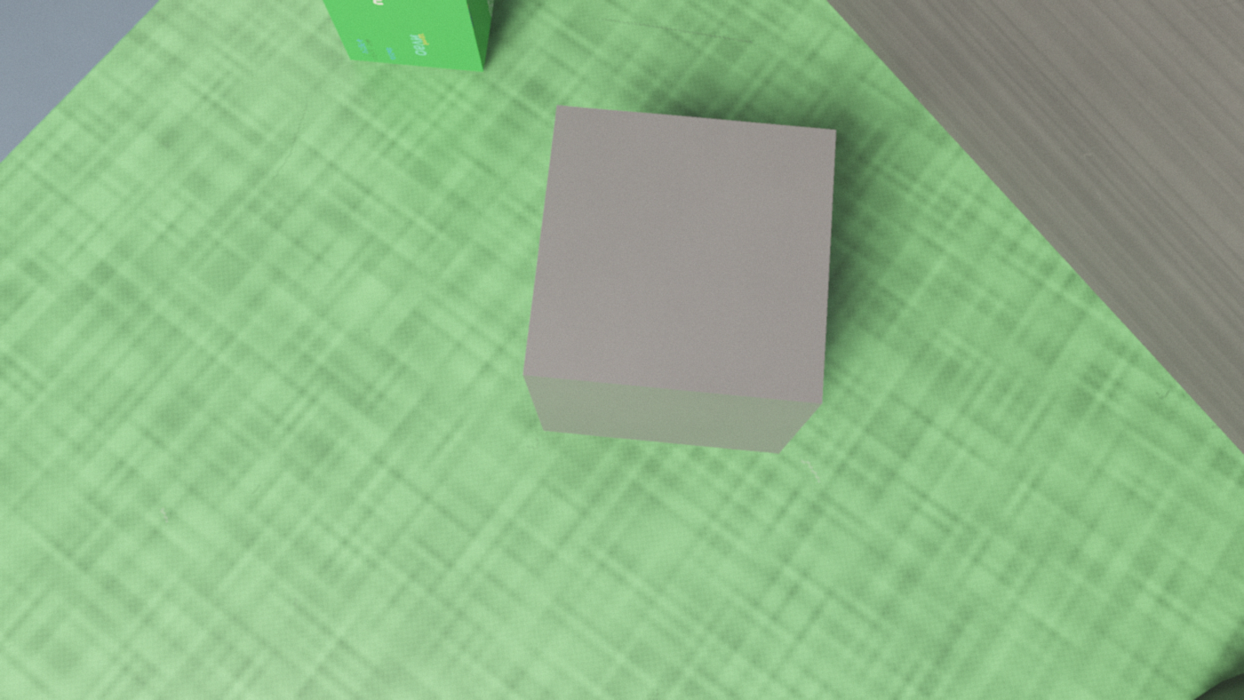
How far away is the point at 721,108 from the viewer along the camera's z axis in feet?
0.951

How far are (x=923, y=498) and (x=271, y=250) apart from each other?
0.178 m

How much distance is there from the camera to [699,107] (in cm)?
29.0

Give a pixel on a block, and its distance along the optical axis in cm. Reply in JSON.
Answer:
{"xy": [681, 279], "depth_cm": 21.5}

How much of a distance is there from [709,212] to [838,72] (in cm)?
9.7

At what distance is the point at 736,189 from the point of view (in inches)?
8.66

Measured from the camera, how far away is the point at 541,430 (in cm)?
26.7

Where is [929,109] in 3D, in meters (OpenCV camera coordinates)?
(0.083, -0.065, 0.289)

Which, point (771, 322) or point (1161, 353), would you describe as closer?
point (771, 322)

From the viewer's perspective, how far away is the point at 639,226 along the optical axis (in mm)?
218

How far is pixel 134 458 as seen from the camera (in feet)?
0.868

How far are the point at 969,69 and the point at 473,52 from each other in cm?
12.7

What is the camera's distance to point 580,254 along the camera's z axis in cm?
21.6

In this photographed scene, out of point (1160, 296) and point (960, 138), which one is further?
point (960, 138)

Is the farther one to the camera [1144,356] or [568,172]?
[1144,356]

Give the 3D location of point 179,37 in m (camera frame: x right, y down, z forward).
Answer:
(-0.122, -0.086, 0.295)

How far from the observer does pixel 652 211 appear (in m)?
0.219

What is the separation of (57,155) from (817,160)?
0.664 ft
